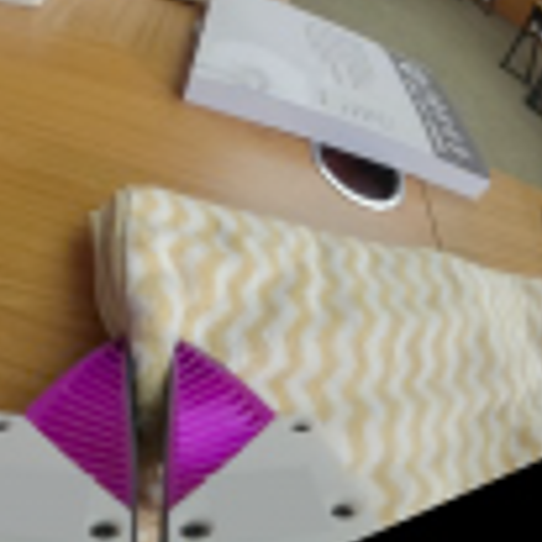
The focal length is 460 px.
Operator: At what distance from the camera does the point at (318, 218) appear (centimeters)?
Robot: The camera sees the point at (318, 218) at a depth of 30.5 centimeters.
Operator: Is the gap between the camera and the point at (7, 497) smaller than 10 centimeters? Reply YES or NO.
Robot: YES.
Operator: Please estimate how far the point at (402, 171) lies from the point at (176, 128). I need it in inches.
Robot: The actual distance between the point at (402, 171) and the point at (176, 128) is close to 7.6 inches.
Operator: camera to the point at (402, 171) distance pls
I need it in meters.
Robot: The estimated depth of the point at (402, 171) from the camera is 0.373 meters.
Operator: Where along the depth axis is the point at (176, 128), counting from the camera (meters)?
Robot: Relative to the camera, the point at (176, 128) sits at a depth of 0.299 meters.
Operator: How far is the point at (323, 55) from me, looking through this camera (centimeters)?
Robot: The z-distance from the camera to the point at (323, 55) is 39.1 centimeters.
